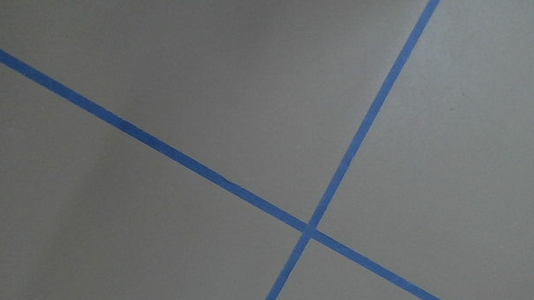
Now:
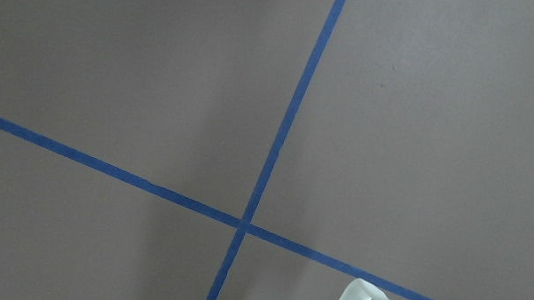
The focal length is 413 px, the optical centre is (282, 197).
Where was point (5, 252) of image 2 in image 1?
[72, 234]
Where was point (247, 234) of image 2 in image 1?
[311, 240]
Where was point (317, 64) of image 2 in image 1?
[394, 81]
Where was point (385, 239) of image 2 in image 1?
[440, 256]
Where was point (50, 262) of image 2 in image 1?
[115, 249]
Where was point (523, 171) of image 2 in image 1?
out of view
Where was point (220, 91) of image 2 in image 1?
[301, 97]
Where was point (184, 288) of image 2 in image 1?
[245, 288]
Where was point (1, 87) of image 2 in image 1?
[88, 68]
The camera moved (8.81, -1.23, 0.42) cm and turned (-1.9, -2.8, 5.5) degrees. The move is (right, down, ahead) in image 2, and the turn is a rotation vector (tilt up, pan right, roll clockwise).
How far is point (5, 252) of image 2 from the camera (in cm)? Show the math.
Same point in image 1: (72, 234)
Lens distortion: small
Without the rotation = (72, 234) rotated by (1.9, 2.8, -5.5) degrees = (101, 238)
Parallax in x = 101 − 5 = 96 px
Pixels from centre = 101 − 282 = -181 px
Depth = (focal length × move right − pixels from centre × move ahead) ÷ parallax = (413 × 8.81 − (-181) × 0.42) ÷ 96 = (3638.53 − (-76.02)) ÷ 96 = 3714.55 ÷ 96 = 38.7 cm
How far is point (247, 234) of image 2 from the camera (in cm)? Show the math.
Same point in image 1: (311, 240)
Lens distortion: small
Without the rotation = (311, 240) rotated by (1.9, 2.8, -5.5) degrees = (335, 222)
Parallax in x = 335 − 247 = 88 px
Pixels from centre = 335 − 282 = 53 px
Depth = (focal length × move right − pixels from centre × move ahead) ÷ parallax = (413 × 8.81 − 53 × 0.42) ÷ 88 = (3638.53 − 22.26) ÷ 88 = 3616.27 ÷ 88 = 41.1 cm
